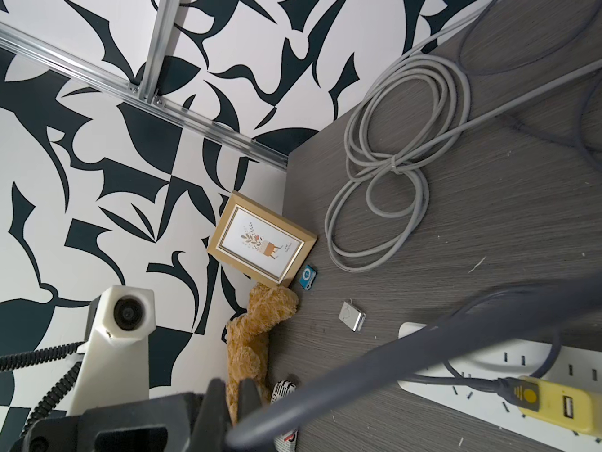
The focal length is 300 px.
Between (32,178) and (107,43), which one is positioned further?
(107,43)

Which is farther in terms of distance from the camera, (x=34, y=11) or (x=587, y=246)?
(x=34, y=11)

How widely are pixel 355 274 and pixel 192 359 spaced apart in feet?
1.305

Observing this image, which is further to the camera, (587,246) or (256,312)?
(256,312)

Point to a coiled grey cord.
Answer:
(379,181)

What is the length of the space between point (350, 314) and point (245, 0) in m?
0.502

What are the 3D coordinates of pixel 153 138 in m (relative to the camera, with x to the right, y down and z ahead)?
(-0.360, -0.199, 0.674)

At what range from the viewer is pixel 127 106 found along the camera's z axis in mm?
646

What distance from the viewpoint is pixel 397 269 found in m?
0.472

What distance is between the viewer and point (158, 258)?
63.2 centimetres

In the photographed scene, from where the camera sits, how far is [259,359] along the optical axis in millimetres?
561

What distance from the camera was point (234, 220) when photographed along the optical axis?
61.4 cm

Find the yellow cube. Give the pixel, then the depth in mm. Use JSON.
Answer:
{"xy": [566, 407], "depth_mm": 252}

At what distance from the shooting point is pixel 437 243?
0.438 metres

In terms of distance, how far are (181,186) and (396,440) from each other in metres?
0.600

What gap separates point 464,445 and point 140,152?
0.716 m

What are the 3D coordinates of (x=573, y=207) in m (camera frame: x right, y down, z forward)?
(0.246, -0.016, 0.346)

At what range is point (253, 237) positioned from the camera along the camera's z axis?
630 mm

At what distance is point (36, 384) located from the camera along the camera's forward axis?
0.454 m
